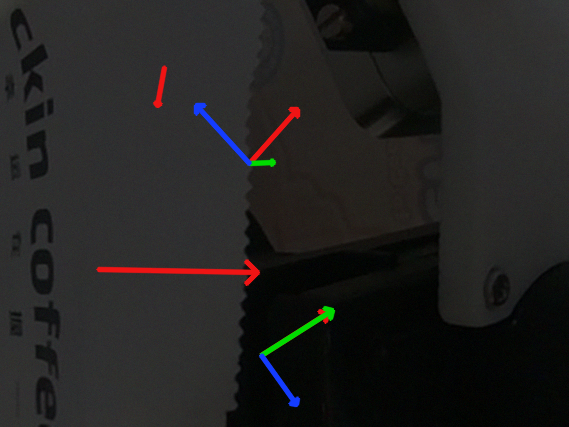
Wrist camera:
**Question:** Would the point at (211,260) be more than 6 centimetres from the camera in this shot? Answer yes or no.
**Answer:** yes

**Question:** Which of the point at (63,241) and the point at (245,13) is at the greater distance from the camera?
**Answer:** The more distant is the point at (63,241).

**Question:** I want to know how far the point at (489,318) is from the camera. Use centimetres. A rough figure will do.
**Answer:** Estimated at 10 centimetres.

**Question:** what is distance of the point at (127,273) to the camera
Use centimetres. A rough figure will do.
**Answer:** I'd estimate 10 centimetres.

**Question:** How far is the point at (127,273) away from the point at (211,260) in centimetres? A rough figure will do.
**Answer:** Just about 2 centimetres.

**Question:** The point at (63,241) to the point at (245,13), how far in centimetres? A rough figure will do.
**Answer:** I'd say 6 centimetres.

